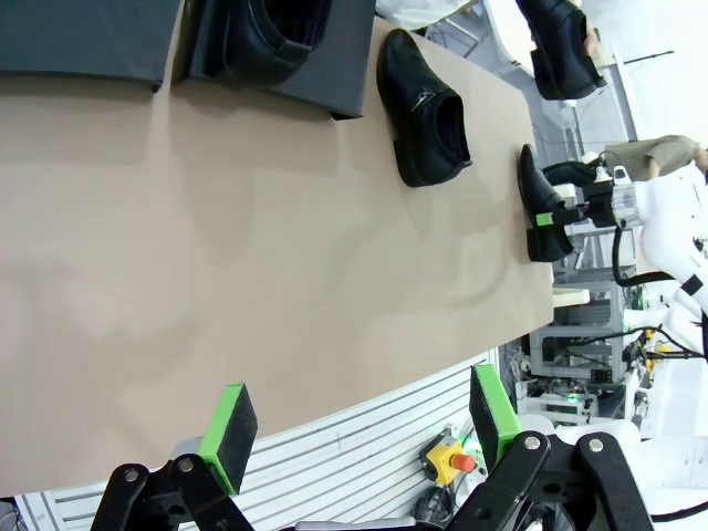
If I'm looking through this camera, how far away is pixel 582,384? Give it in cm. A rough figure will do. 238 centimeters
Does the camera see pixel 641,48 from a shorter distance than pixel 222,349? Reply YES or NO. NO
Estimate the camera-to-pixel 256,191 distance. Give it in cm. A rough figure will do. 43 centimeters
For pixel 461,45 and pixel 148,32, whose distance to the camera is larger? pixel 461,45
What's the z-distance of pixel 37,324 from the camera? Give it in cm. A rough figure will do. 28 centimeters
